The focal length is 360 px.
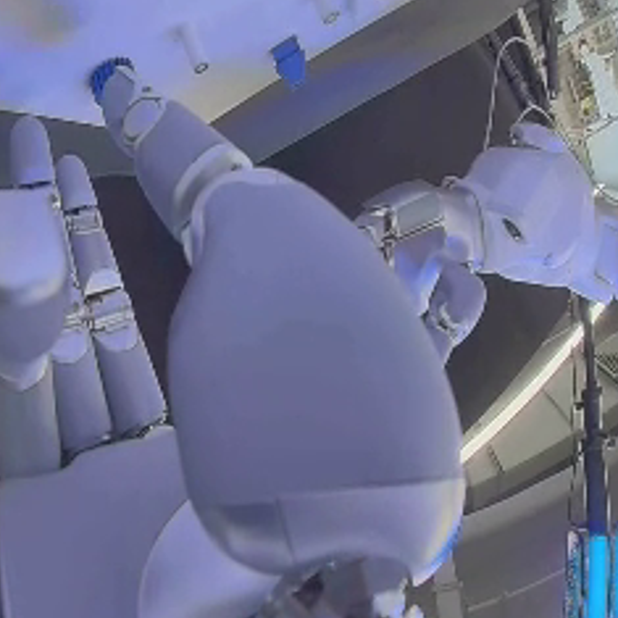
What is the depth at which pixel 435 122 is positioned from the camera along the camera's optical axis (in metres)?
0.699

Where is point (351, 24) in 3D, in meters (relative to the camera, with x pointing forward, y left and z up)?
(0.234, -0.042, 0.163)

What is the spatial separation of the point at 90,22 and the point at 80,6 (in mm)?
11

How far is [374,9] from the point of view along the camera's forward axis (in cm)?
21.6

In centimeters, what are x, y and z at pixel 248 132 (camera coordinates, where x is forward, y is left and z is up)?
(39.3, 6.5, 16.6)

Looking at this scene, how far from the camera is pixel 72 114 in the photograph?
0.452ft

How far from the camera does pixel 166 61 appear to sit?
5.87 inches

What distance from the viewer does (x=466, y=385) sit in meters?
1.225

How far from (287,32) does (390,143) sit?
556mm

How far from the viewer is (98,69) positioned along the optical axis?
0.117 metres

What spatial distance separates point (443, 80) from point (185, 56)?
26.29 inches

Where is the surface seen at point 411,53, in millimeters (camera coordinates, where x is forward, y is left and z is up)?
(437, -158, 262)

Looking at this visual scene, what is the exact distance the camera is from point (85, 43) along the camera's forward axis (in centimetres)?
9.8

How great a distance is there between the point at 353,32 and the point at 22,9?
251mm

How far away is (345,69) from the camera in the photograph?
0.352 m

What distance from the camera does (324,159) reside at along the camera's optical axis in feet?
2.370
